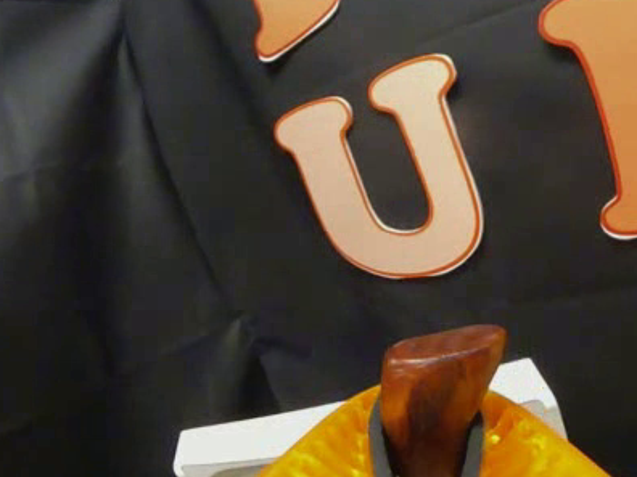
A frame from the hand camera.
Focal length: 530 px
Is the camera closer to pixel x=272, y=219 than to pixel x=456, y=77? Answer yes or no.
No
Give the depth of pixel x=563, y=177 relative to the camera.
0.514 meters
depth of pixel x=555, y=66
0.477 meters
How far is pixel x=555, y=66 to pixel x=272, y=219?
0.514 meters
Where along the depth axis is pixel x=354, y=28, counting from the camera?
0.619 meters
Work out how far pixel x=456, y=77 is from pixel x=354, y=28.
0.168 meters
